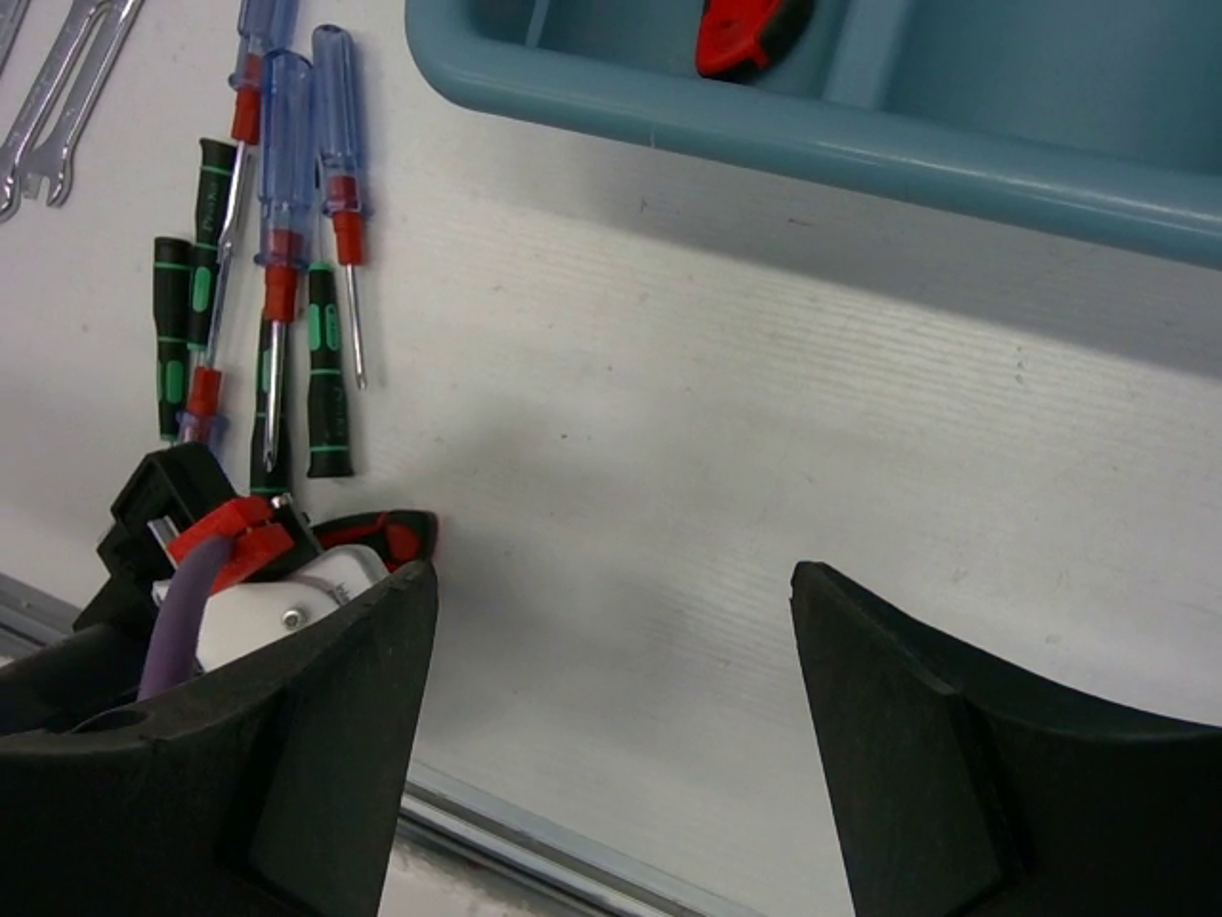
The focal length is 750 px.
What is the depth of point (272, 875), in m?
0.079
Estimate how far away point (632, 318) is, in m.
0.306
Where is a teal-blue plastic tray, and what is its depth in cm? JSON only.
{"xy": [1054, 115], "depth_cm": 25.2}
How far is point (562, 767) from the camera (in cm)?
32.5
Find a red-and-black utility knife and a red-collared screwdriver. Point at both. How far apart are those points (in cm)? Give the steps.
Red-and-black utility knife: at (749, 37), depth ≈ 26.1 cm
Red-collared screwdriver: at (287, 190), depth ≈ 33.3 cm
Offset across the image ≈ 19.6 cm
Depth offset = 33.3 - 26.1 = 7.2 cm
Distance = √(offset across the image² + depth offset²) = √(19.6² + 7.2²) = 20.9 cm
